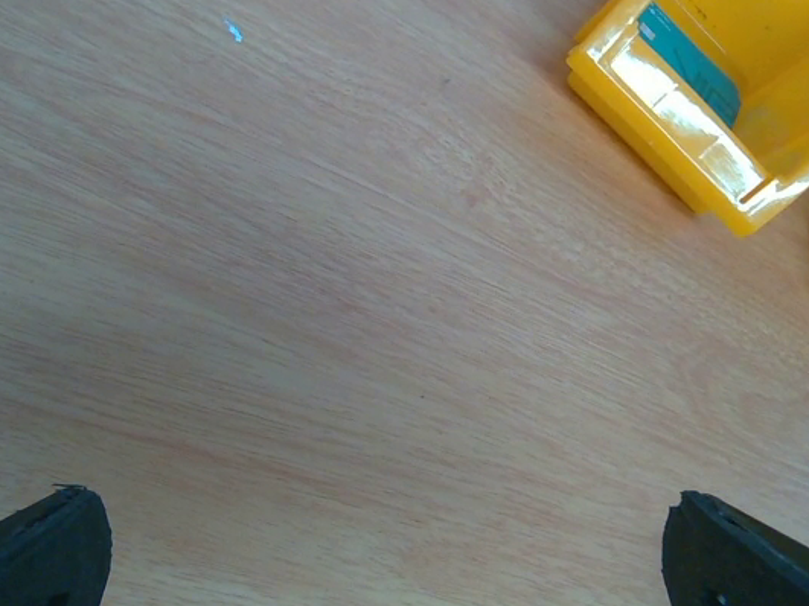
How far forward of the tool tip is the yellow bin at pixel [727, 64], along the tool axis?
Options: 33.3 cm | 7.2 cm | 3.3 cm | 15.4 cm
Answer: 33.3 cm
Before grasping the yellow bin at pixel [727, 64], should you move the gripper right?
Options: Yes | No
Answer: Yes
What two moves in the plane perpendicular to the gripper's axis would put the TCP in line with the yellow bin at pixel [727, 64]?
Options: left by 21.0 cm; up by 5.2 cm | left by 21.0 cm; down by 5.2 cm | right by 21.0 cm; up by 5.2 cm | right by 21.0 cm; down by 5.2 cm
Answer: right by 21.0 cm; up by 5.2 cm
